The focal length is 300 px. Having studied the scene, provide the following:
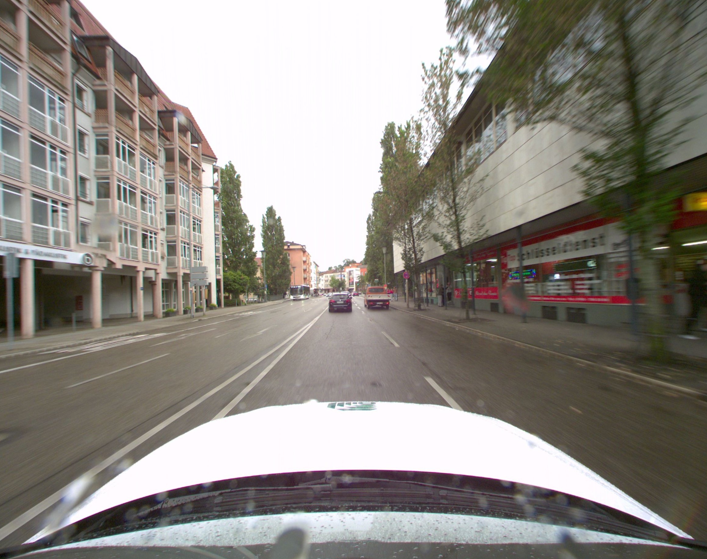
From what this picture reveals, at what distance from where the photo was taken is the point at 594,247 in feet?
33.4

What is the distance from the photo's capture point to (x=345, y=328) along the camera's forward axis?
12344 mm

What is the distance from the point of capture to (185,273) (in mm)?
27116

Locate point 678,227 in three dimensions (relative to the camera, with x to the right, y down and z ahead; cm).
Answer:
(915, -142, 863)

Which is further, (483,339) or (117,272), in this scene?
(117,272)

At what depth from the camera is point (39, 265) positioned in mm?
15111

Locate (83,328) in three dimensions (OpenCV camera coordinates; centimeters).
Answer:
(-1672, 300, 1792)

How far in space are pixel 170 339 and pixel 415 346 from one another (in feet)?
33.5

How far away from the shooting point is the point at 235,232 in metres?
51.8

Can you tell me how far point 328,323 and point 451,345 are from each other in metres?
7.42

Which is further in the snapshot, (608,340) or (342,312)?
(342,312)

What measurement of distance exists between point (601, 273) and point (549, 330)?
3424mm

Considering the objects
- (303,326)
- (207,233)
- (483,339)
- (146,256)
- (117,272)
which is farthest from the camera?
(207,233)

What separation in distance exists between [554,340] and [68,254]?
71.6 ft

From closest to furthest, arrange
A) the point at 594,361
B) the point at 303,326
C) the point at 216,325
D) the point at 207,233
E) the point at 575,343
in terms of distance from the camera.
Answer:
the point at 594,361 → the point at 575,343 → the point at 303,326 → the point at 216,325 → the point at 207,233

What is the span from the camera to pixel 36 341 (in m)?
12.7

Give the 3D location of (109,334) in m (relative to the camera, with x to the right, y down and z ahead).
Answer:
(-12.67, 2.80, 15.03)

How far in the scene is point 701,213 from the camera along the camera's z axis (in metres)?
8.06

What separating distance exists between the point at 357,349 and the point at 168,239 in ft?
82.7

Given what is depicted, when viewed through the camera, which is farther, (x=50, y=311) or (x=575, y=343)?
(x=50, y=311)

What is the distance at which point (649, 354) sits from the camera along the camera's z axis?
18.0ft

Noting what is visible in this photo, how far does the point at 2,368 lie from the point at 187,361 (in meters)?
5.67

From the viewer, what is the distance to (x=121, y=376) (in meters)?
6.16
